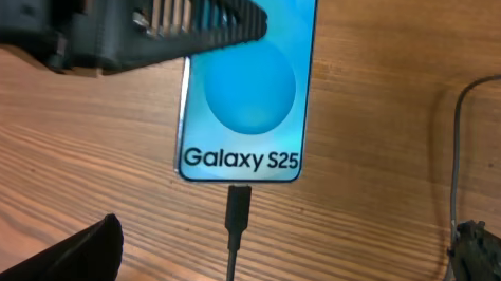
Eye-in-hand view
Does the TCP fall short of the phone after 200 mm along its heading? No.
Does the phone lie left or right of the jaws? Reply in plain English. For the phone, it's left.
